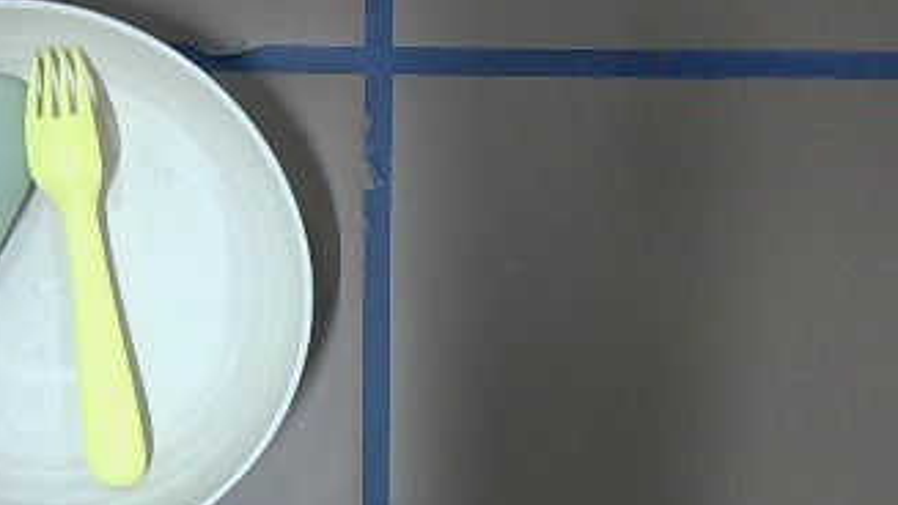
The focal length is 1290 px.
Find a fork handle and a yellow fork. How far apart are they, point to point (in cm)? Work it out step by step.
Fork handle: pixel (116, 448), depth: about 46.7 cm
Yellow fork: pixel (61, 91), depth: about 44.1 cm
Gap across the image: about 12.6 cm
Depth gap = 46.7 - 44.1 = 2.6 cm
Straight-line distance = sqrt(gap across the image^2 + depth gap^2) = sqrt(12.6^2 + 2.6^2) = 12.9 cm
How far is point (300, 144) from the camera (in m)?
0.464
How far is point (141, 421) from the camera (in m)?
0.470
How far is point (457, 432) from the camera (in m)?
0.484
